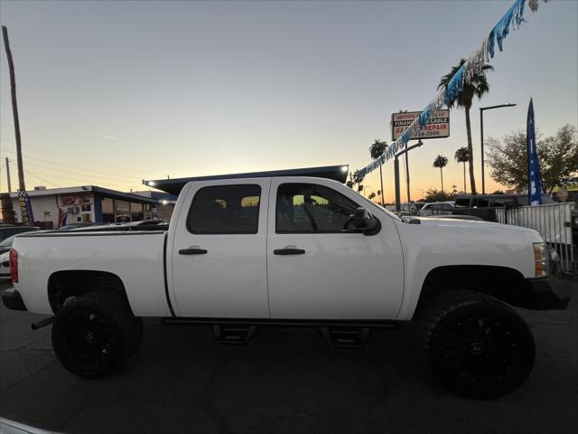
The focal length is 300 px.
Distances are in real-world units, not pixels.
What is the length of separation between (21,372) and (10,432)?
2711 millimetres

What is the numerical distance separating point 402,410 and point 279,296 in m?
1.33

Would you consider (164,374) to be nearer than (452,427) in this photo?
No

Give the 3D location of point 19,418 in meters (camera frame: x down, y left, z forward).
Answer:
(1.65, 2.22, 2.44)

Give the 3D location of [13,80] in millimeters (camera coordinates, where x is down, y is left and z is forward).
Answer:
(-8251, 16694, 18016)

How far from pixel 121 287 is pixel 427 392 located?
3.14 metres

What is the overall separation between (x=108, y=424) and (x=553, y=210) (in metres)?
8.51

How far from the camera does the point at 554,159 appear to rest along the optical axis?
73.4 ft

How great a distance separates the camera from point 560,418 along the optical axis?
223 cm

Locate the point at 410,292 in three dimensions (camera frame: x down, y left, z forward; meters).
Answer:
(0.66, -1.07, 2.61)

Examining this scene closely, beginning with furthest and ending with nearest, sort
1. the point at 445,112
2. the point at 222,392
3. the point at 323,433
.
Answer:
the point at 445,112 → the point at 222,392 → the point at 323,433

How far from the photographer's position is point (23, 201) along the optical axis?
57.9 ft

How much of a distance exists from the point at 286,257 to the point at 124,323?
173 cm

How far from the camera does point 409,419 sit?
227 centimetres

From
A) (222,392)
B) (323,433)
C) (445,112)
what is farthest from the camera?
(445,112)

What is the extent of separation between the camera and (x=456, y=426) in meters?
2.18

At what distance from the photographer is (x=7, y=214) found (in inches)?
833

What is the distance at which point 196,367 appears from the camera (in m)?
3.11

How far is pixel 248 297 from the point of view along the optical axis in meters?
2.73

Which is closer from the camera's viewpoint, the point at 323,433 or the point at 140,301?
the point at 323,433

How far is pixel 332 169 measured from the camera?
12.5ft

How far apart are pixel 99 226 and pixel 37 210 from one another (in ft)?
94.1

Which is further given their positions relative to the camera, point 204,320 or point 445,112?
point 445,112
